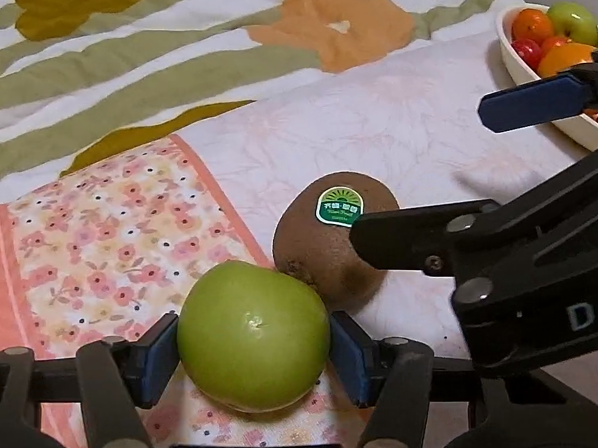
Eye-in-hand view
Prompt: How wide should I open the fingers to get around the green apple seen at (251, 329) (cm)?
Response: 4.7 cm.

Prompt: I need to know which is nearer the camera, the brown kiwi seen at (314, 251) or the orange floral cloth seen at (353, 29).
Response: The brown kiwi.

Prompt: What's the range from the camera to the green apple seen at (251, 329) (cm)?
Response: 12.4 cm.

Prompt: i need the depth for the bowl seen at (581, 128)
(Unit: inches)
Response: 8.7 in.

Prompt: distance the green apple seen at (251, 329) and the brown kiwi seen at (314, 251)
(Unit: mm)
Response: 48 mm.

